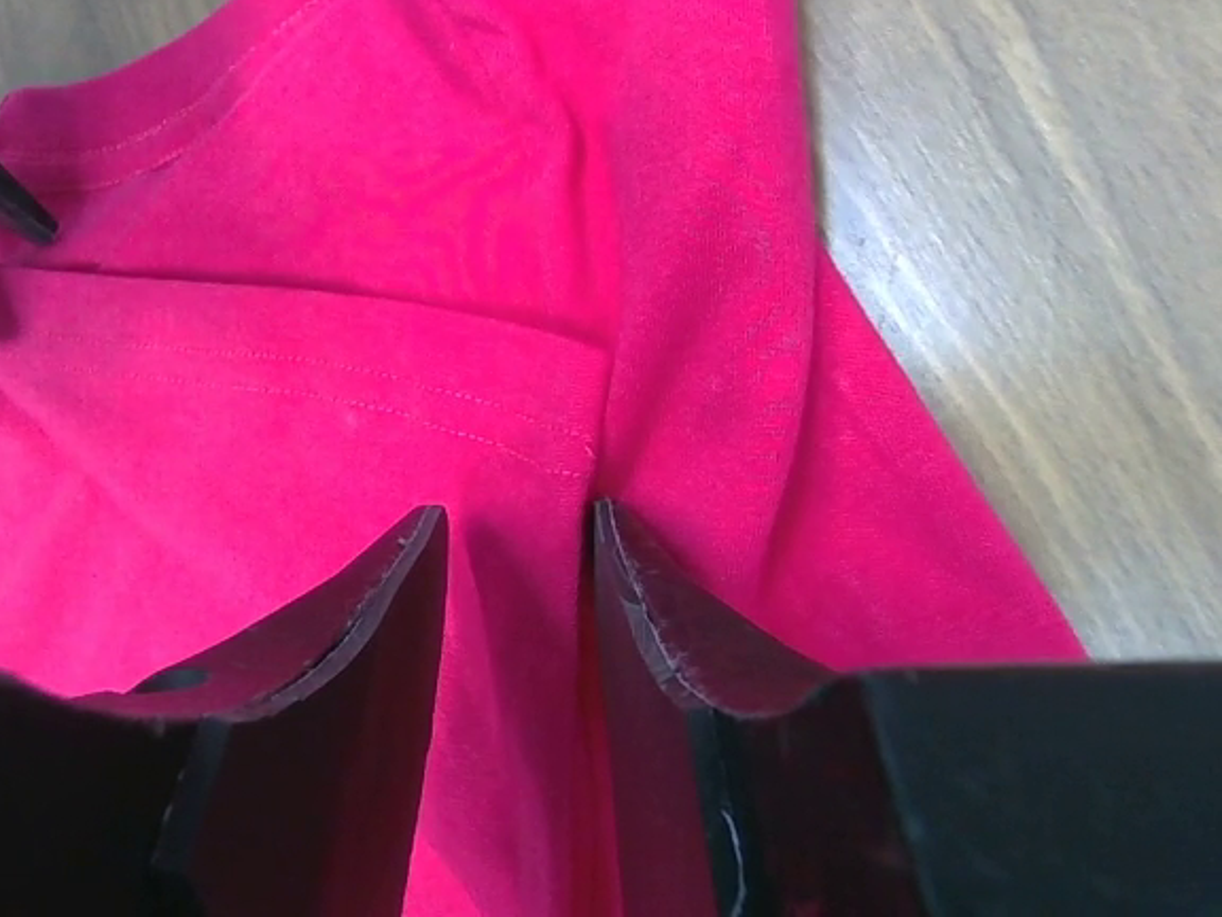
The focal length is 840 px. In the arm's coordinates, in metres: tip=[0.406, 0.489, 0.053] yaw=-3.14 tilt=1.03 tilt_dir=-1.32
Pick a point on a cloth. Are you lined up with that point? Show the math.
Cloth: at (446, 228)
Where the gripper would land if it went straight down: (534, 521)
Offset right in the image ~ -0.017 m
Offset up in the image ~ 0.058 m
Image right, in the arm's axes = (cos(yaw), sin(yaw)) = (cos(-3.14), sin(-3.14)) = (-1.000, -0.002)
Image up, in the arm's axes = (-sin(yaw), cos(yaw)) = (0.002, -1.000)
Move = offset right * image right + offset up * image up = -0.017 * (-1.000, -0.002) + 0.058 * (0.002, -1.000) = (0.017, -0.058) m
New position = tip + move = (0.406, 0.489) + (0.017, -0.058) = (0.423, 0.431) m
Length of the move = sqrt(0.017**2 + (-0.058)**2) = 0.060 m
Lined up (within 0.02 m)? 0.060 >= 0.02, so no
